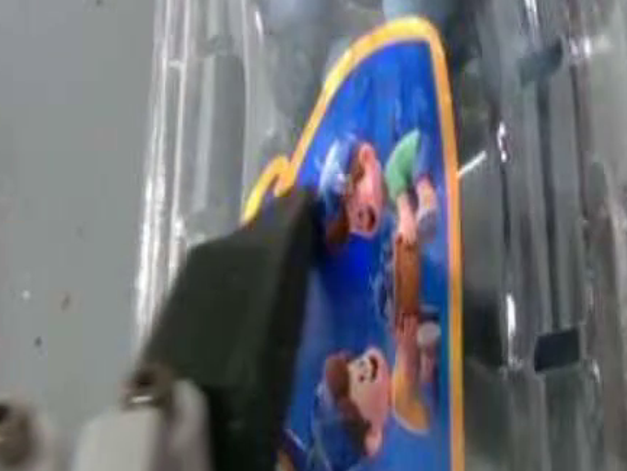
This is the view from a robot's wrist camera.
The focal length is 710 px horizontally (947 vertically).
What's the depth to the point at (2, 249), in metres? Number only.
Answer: 0.285
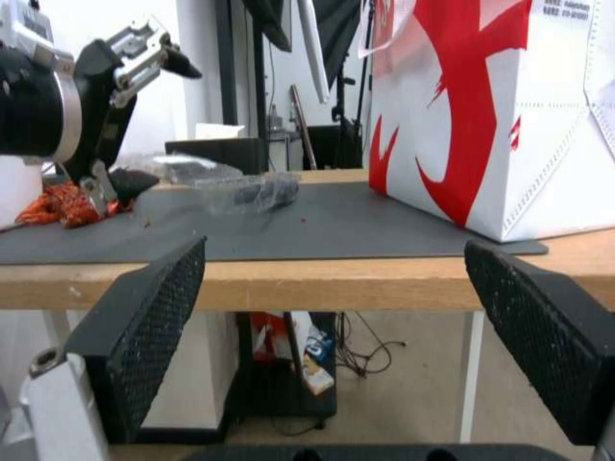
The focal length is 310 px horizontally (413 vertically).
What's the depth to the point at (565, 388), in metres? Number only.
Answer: 0.075
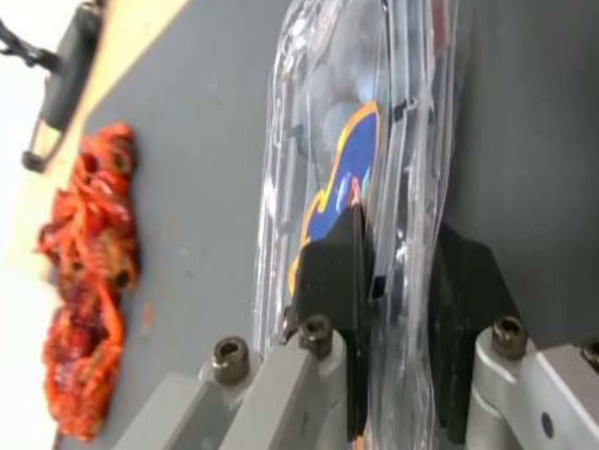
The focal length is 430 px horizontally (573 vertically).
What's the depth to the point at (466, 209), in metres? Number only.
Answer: 0.159
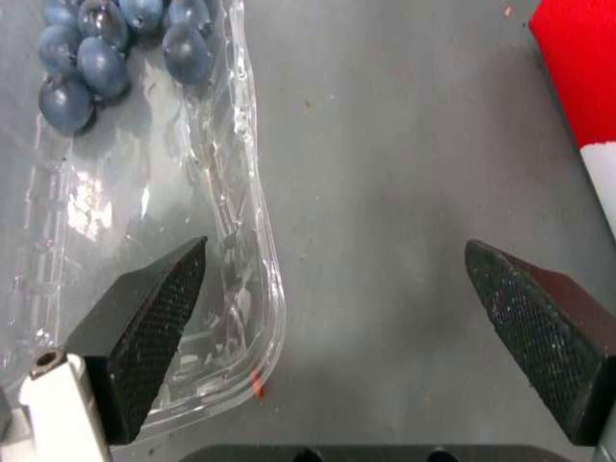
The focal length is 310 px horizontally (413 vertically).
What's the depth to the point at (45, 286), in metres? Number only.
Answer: 0.125
